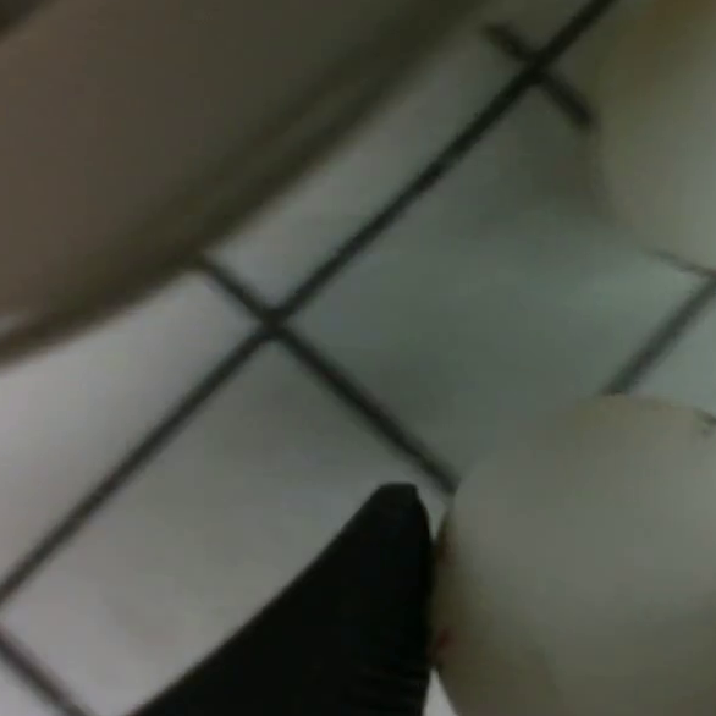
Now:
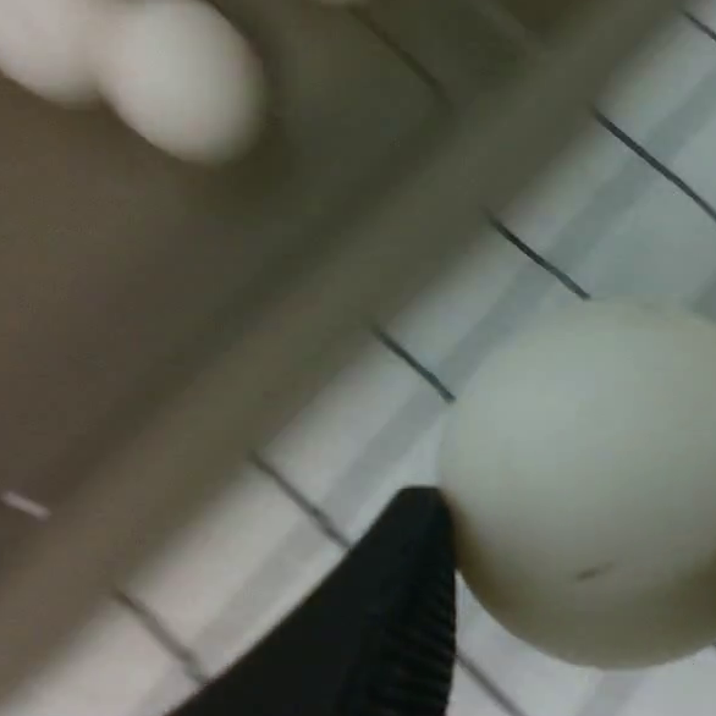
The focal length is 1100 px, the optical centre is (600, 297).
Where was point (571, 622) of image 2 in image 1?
moved
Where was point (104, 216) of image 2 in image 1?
out of view
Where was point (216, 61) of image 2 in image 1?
out of view
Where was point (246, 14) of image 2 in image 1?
out of view
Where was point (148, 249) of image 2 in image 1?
out of view
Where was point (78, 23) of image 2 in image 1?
out of view
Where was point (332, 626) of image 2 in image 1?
on the gripper
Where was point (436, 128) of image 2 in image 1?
out of view
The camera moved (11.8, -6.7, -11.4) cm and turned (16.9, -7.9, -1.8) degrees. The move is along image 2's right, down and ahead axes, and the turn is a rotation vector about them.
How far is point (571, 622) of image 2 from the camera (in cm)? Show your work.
In image 1: it moved, so can't triangulate
Estimated depth ≈ 11.4 cm
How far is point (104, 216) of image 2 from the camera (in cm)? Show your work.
In image 1: out of view, so can't triangulate
Estimated depth ≈ 31.7 cm
